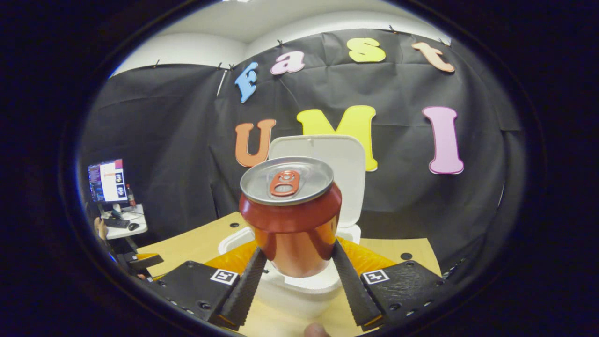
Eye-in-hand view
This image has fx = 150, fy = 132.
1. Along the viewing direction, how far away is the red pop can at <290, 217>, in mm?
75
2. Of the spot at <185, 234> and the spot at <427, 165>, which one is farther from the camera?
spot at <185, 234>
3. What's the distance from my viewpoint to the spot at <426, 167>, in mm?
419
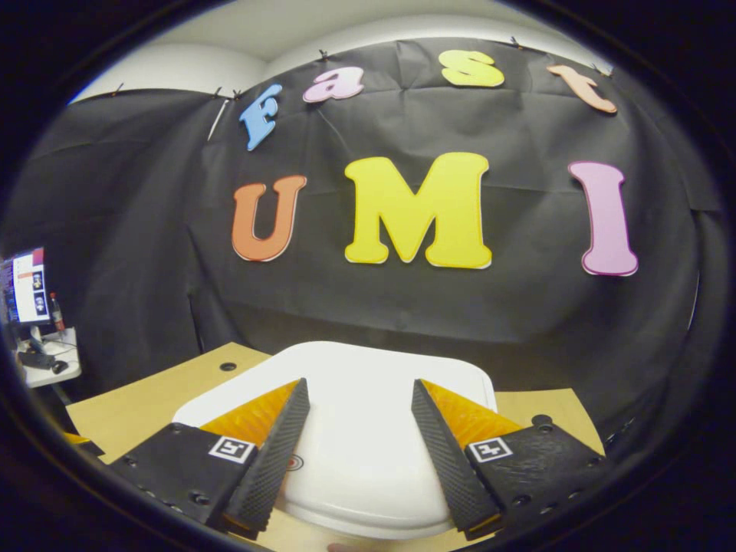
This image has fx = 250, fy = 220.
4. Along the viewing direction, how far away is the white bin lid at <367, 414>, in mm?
146
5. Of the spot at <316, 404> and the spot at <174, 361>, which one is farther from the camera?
spot at <174, 361>
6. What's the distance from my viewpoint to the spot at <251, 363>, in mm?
646
